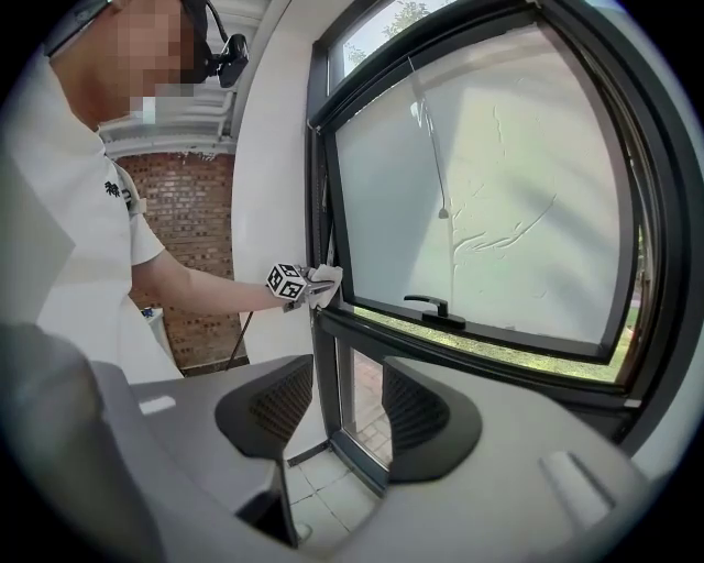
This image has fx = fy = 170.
I'd like the distance from the camera to point [211, 156]. Give it in centimeters. No need to be exact. Answer: Depth: 123 cm.
Is point [287, 261] at a shallower depth than the cloth @ [331, 274]? Answer: No.
the depth at point [326, 205]? Give it in centimeters. No need to be exact. Answer: I'd say 61 cm.
Straight-line distance, point [287, 261] to the cloth @ [331, 274]? Give it in centimeters. No need to be exact. Answer: Around 20 cm.
Point [287, 129] is less than 30 cm from camera, true? Answer: No.
Is point [348, 130] nearer than 110 cm to the camera or not? Answer: Yes.
i need the depth for point [488, 366]
Give it in centimeters. No need to be exact. Answer: 22 cm or so.
distance camera point [477, 294]
Give it in centimeters. No need to be exact. Answer: Depth: 34 cm.
